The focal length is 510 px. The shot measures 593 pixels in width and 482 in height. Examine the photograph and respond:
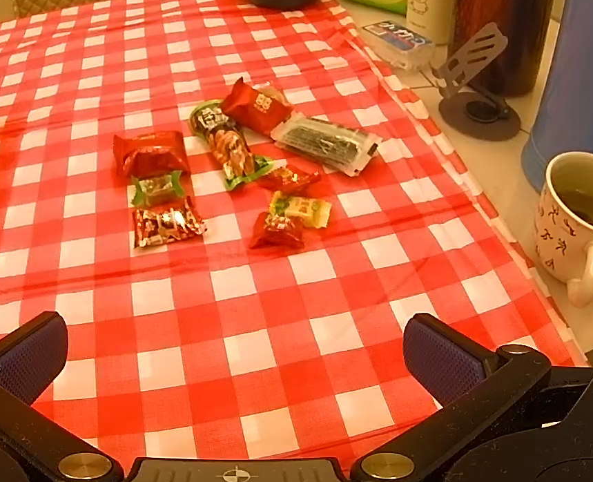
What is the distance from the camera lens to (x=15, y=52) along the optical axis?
1.993 ft

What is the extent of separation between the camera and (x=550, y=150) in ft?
1.320

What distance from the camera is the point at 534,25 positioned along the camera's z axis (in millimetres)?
472

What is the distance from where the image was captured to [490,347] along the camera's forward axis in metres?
0.318

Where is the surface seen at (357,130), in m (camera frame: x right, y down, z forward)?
(0.054, -0.094, 0.439)

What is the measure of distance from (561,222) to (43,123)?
1.609 ft

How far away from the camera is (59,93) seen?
1.749ft

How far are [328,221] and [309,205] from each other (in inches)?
0.75

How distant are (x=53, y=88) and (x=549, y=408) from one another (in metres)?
0.604

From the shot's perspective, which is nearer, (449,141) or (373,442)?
(373,442)

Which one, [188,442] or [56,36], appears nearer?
[188,442]

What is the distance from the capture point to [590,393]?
0.073 meters

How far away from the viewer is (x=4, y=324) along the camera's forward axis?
1.041ft

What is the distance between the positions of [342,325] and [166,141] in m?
0.218

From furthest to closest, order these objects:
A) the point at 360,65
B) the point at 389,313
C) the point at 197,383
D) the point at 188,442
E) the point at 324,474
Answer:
the point at 360,65 > the point at 389,313 > the point at 197,383 > the point at 188,442 > the point at 324,474

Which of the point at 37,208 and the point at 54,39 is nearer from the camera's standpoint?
the point at 37,208

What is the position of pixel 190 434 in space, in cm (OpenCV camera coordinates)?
(-5.7, 11.2, 27.6)

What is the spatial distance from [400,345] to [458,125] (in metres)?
0.262

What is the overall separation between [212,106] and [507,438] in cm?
44.9

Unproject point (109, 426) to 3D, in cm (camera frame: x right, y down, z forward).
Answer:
(-10.6, 11.1, 27.6)

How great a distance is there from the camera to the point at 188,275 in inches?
13.97

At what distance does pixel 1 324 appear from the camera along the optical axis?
31.7 cm

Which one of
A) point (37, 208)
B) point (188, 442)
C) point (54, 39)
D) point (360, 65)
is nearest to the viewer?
point (188, 442)
